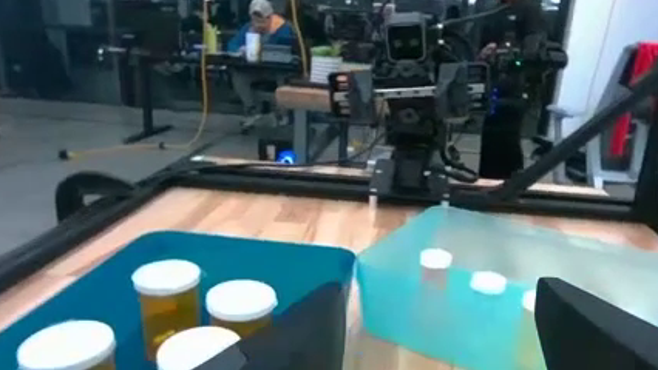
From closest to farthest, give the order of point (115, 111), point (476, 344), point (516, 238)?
1. point (476, 344)
2. point (516, 238)
3. point (115, 111)

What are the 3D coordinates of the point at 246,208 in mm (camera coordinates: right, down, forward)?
(-113, 35, 722)

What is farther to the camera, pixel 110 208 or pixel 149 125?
pixel 149 125

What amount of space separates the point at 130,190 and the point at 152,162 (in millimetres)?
3141

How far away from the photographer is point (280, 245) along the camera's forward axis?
17.31 inches

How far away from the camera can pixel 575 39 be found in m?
3.098

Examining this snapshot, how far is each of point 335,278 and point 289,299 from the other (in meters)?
0.048

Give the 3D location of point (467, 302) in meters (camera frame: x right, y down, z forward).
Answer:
(0.102, 0.087, 0.355)

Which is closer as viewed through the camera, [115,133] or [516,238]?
[516,238]

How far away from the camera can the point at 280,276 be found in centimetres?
44.3

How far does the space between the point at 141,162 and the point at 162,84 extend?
0.975 meters

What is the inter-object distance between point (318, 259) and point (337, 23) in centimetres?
289.0

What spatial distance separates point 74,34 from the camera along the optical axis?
4.418 m

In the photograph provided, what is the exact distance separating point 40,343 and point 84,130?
4781 millimetres

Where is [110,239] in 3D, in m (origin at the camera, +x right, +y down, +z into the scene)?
(-0.249, 0.065, 0.608)

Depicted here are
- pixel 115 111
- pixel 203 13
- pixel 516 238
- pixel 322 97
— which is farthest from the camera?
pixel 115 111

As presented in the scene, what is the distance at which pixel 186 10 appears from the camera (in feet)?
12.537

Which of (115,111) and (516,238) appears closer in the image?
(516,238)

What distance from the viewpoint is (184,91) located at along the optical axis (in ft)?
14.264

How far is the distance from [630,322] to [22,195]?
3.562 m

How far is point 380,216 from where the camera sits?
707 mm

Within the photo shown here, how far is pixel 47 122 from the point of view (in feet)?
15.929

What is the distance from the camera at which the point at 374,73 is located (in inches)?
23.14
